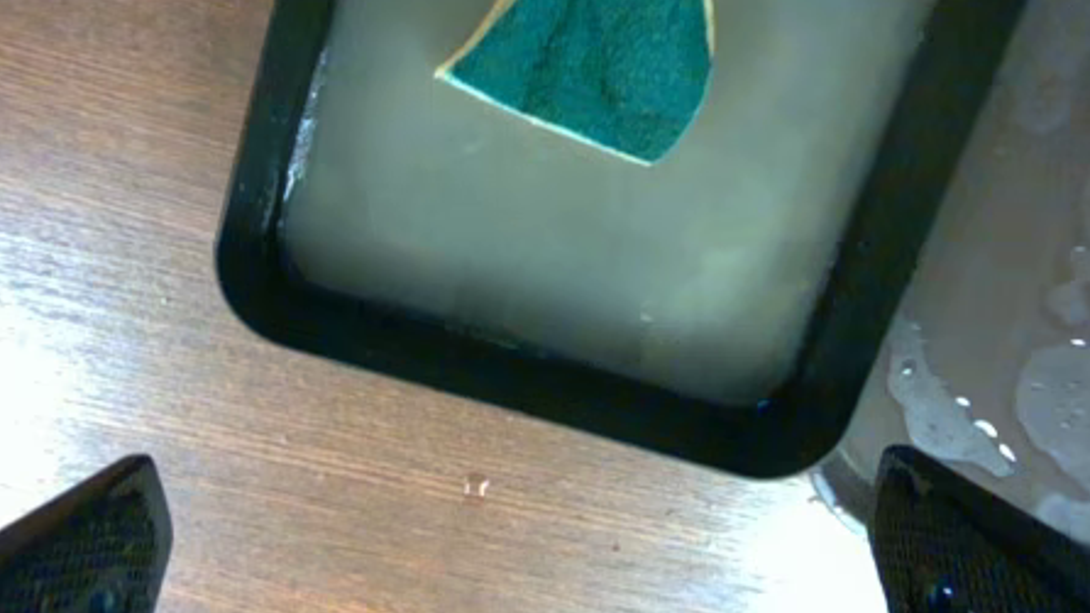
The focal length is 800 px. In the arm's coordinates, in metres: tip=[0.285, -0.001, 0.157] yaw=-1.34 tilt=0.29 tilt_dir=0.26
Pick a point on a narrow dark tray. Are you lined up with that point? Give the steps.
Narrow dark tray: at (763, 440)
Where the gripper would land: (526, 236)
Offset right in the picture ≈ 0.075 m
Offset up in the picture ≈ -0.061 m
Picture right, in the arm's axes = (cos(yaw), sin(yaw)) = (cos(-1.34), sin(-1.34)) = (0.229, -0.973)
Picture up, in the arm's axes = (-sin(yaw), cos(yaw)) = (0.973, 0.229)
Move = offset right · picture right + offset up · picture up = 0.075 · (0.229, -0.973) + (-0.061) · (0.973, 0.229) = (-0.042, -0.087) m
Target = tip + move = (0.285, -0.001) + (-0.042, -0.087) = (0.243, -0.088) m
Length of the move = √((-0.042)² + (-0.087)²) = 0.097 m
Lined up (within 0.02 m)? 0.097 ≥ 0.02, so no
